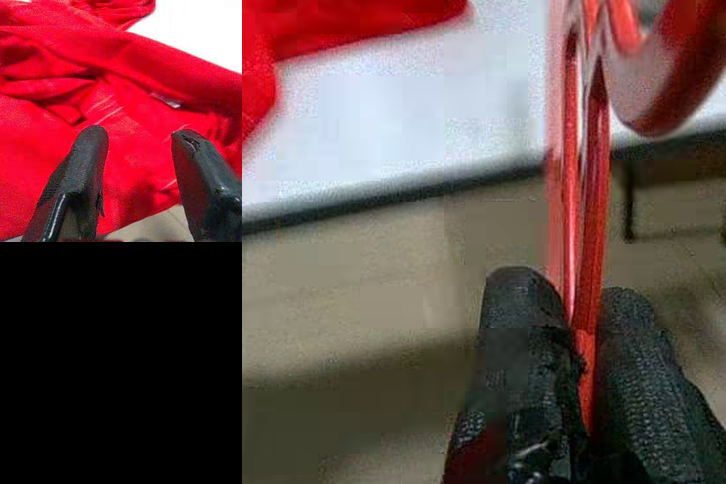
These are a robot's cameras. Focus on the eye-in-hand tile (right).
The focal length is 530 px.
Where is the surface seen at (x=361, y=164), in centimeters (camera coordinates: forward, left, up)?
(27.5, 6.1, 3.8)

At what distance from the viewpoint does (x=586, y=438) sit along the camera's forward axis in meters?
0.060

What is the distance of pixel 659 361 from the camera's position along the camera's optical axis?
68mm

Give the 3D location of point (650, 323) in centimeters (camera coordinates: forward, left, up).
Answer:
(7.7, -2.5, -1.2)

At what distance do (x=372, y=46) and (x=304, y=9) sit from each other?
77mm

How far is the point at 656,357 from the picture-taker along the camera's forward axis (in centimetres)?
6.8

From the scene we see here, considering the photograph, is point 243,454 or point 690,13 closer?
point 690,13

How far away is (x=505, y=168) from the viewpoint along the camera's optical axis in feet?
0.853

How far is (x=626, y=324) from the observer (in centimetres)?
7.6

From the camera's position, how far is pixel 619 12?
0.076 meters

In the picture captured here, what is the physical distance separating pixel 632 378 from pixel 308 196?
0.221 m

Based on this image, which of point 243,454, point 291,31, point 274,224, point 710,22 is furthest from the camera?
point 243,454

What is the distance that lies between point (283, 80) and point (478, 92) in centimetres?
14.9

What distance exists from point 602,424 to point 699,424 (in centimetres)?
1.1

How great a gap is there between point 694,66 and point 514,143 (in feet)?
0.724

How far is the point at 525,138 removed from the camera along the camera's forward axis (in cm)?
27.1

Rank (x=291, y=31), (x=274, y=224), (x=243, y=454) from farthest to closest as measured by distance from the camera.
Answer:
1. (x=243, y=454)
2. (x=291, y=31)
3. (x=274, y=224)

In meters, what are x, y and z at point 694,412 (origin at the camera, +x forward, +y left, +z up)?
(0.061, -0.025, -0.020)

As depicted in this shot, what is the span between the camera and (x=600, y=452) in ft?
0.201

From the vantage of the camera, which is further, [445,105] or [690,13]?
[445,105]

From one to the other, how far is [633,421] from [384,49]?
39.8 centimetres

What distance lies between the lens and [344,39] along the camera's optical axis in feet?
1.401

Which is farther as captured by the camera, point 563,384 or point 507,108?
point 507,108
